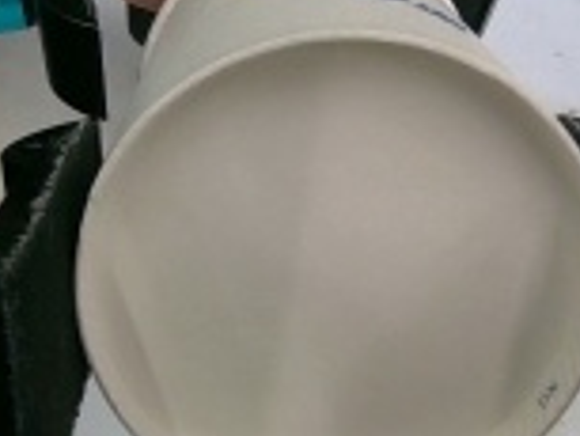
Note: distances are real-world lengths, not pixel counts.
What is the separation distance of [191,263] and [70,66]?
0.235 feet

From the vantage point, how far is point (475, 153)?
7.9 cm

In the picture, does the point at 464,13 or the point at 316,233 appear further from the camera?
the point at 464,13

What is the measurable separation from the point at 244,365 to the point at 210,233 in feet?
0.050

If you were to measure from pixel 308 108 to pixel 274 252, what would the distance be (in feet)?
0.049

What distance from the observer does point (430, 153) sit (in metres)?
0.079

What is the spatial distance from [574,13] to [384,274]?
30.6cm

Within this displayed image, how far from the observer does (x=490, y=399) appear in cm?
8.8

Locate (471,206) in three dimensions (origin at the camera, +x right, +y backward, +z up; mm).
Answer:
(18, -81, 1)

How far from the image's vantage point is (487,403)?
8.9cm

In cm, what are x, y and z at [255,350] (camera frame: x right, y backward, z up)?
(-0.4, -8.6, -1.4)

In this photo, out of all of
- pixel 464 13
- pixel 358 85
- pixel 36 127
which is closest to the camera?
pixel 358 85

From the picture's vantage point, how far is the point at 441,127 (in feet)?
0.255

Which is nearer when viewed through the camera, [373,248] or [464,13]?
[373,248]

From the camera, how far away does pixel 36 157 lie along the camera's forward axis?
9.1cm

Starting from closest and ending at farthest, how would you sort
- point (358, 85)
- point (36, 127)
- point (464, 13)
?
point (358, 85)
point (464, 13)
point (36, 127)

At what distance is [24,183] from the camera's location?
86mm

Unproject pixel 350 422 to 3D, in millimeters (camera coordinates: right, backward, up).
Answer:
(6, -89, -22)

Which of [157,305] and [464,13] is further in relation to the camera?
[464,13]

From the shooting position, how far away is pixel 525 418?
88 mm

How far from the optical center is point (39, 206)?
0.272 feet
